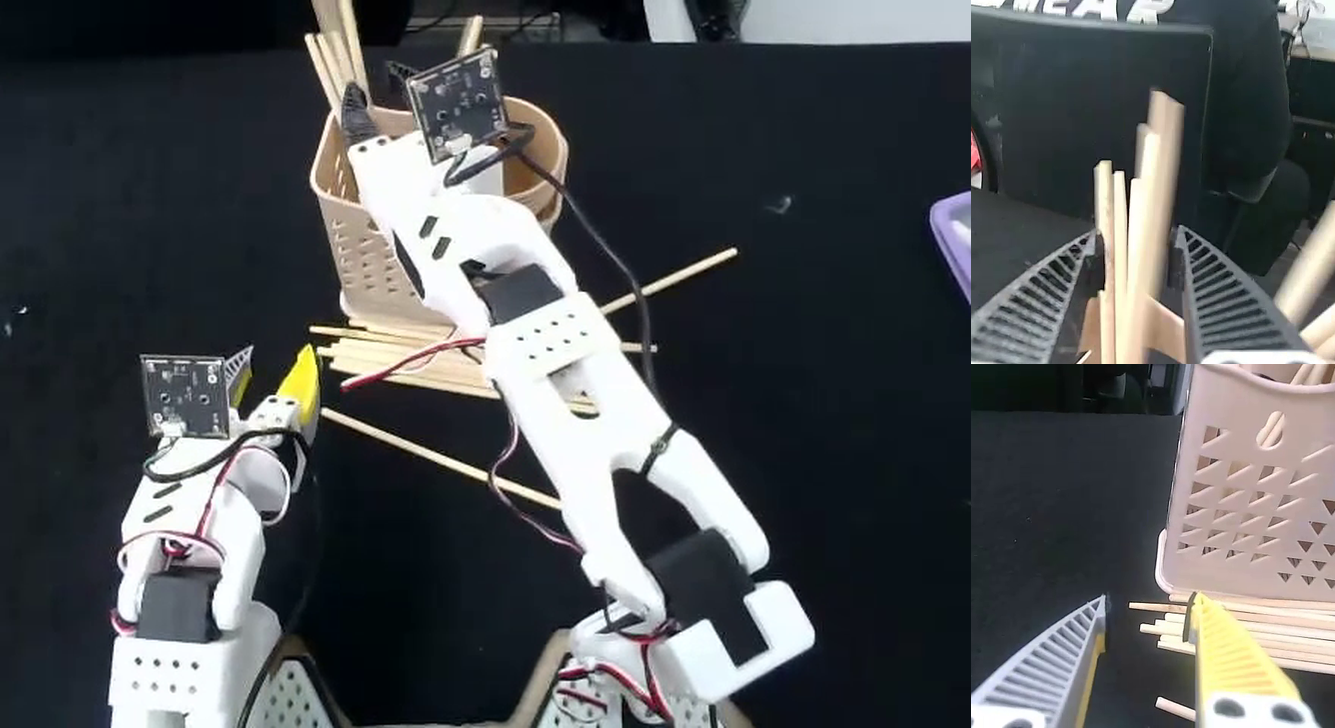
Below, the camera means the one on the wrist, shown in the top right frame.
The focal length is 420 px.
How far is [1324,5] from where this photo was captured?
168.3cm

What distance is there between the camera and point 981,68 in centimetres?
59.9

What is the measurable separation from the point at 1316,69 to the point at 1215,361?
5.295ft

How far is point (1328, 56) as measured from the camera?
1.36 metres

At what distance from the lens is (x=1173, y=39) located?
45.5cm

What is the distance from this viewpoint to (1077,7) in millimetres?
598

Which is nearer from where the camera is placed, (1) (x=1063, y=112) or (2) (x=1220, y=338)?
(2) (x=1220, y=338)

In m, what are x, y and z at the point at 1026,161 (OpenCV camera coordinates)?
(-0.211, -0.035, 0.689)

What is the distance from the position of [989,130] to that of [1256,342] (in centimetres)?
70.0

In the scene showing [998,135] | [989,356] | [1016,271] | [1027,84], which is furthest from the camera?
[998,135]

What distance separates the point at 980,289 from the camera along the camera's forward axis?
0.38 metres

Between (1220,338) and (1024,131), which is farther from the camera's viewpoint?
(1024,131)

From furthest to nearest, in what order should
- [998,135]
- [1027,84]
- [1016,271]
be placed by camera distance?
[998,135]
[1027,84]
[1016,271]

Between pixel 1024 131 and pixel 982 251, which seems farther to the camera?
pixel 1024 131

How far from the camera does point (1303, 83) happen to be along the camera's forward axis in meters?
1.57

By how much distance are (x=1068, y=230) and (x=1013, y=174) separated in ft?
1.08

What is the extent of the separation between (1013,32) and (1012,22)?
14 mm

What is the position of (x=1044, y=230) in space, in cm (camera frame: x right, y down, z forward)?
(-11.6, 5.2, 44.5)

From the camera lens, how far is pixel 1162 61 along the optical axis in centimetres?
47.9

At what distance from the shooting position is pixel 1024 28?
1.680 ft

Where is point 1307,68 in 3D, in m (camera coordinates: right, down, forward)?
(0.559, -0.413, 1.538)

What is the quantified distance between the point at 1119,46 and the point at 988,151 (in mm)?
390
